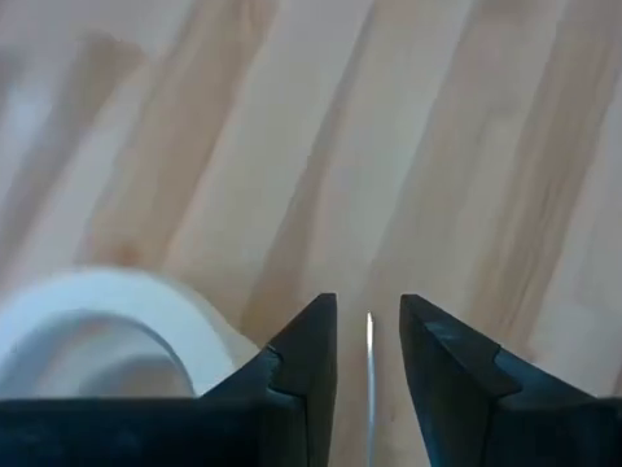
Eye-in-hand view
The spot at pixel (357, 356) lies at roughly 18.8 cm from the camera.
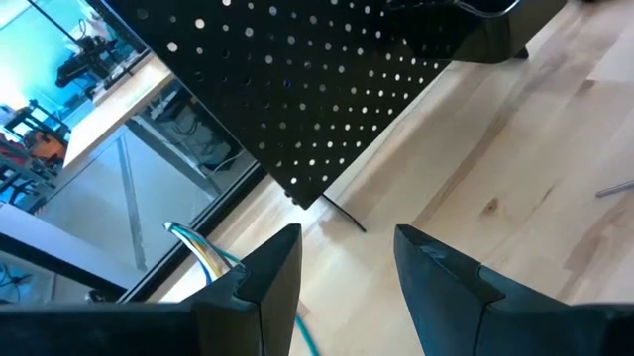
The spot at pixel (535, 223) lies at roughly 23.4 cm from the camera.
